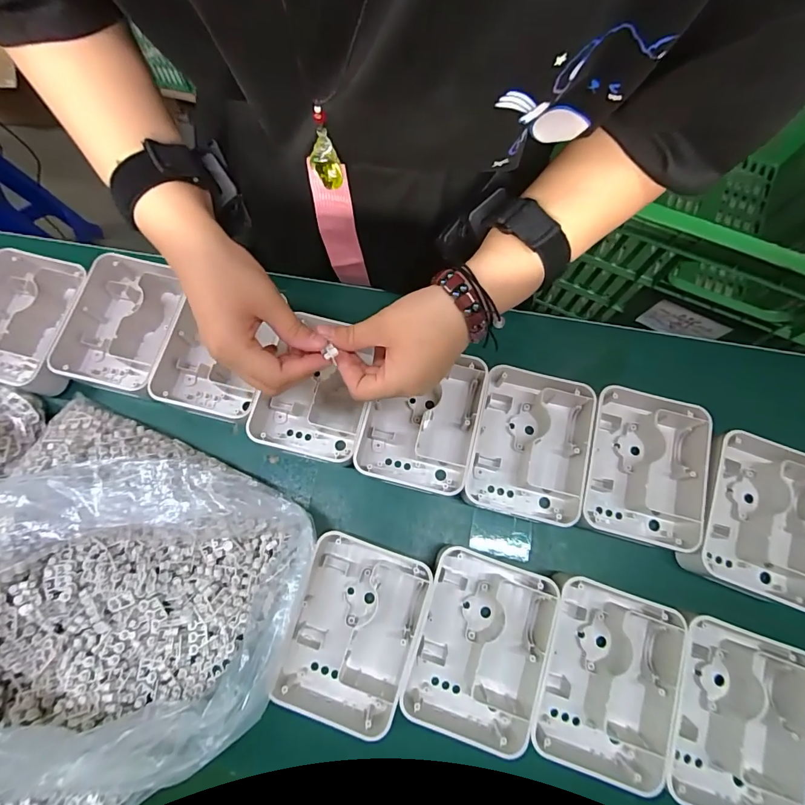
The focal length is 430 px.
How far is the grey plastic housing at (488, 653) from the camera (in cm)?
34.2
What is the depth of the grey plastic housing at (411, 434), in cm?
39.5
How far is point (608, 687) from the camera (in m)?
0.32
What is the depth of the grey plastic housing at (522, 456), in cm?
39.0
